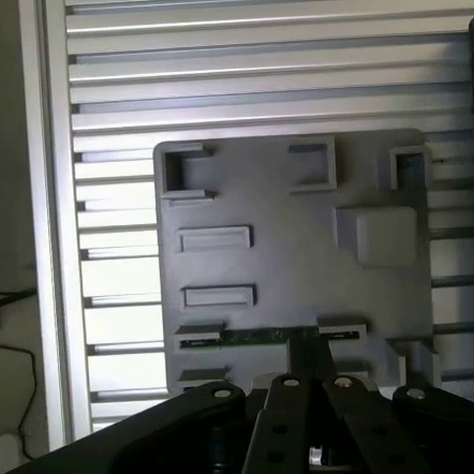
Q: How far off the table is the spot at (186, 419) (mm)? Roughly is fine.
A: Its height is 254 millimeters.
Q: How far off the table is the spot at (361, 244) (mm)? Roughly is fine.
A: It's 141 millimeters up.
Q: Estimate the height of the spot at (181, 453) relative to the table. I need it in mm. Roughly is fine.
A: Its height is 254 millimeters.
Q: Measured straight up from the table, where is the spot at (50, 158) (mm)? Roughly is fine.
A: Its height is 0 millimeters.
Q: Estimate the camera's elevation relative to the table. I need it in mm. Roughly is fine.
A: The camera is at 344 millimeters.
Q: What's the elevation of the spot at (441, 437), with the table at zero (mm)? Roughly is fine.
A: Its height is 249 millimeters.
